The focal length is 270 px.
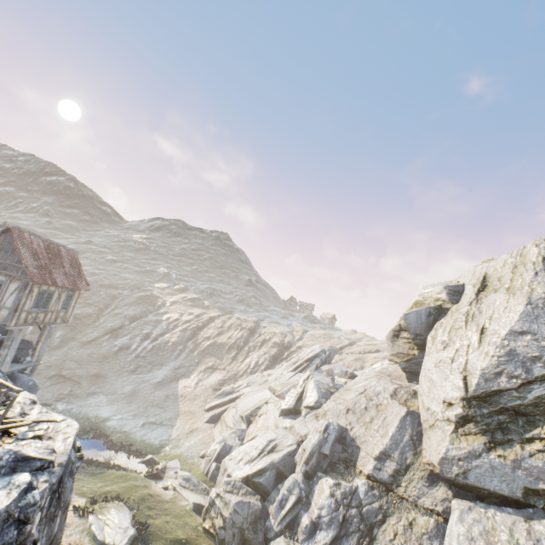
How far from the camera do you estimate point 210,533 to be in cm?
1617

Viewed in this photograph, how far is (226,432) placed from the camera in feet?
92.4

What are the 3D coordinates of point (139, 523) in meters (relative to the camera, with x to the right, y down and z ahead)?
(-7.12, 13.39, 14.55)

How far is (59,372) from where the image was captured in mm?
32375

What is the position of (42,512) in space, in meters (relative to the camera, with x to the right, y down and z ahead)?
(-4.18, 4.35, 4.95)

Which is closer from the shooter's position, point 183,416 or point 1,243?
point 1,243

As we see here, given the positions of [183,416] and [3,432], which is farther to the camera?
[183,416]

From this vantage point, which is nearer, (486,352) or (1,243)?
(486,352)

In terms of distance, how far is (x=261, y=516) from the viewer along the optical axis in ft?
54.4

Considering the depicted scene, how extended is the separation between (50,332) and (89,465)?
10.7 meters

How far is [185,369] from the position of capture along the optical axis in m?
40.8

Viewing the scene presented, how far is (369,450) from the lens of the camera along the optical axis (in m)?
18.1

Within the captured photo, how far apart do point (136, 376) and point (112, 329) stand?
11591mm

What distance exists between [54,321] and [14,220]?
249ft

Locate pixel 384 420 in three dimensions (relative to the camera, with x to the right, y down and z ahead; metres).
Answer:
(8.05, 10.62, 19.59)

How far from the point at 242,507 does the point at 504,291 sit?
782 inches

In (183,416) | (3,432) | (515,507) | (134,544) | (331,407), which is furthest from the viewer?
(183,416)

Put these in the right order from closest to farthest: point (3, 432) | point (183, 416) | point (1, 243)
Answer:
point (3, 432) → point (1, 243) → point (183, 416)

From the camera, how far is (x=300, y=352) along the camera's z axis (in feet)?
158

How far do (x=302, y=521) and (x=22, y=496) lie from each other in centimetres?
1685

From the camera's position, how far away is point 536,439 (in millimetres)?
12039

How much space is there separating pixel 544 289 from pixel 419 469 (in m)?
12.1

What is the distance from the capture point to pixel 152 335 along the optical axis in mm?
46062
